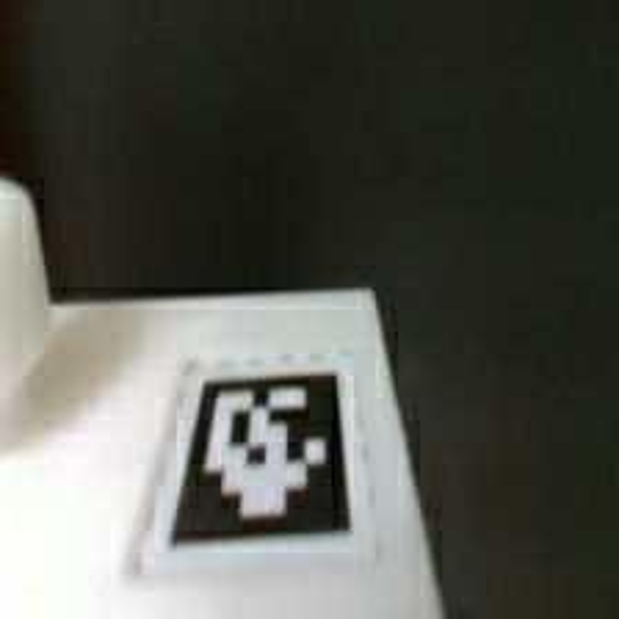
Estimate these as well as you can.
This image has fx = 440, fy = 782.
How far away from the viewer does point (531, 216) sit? Approximately 5.5 inches
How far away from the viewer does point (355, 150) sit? Approximately 5.2 inches
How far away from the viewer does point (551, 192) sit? Approximately 5.5 inches
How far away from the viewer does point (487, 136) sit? Approximately 5.3 inches
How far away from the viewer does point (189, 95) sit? Approximately 5.0 inches
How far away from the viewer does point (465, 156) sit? Approximately 5.3 inches
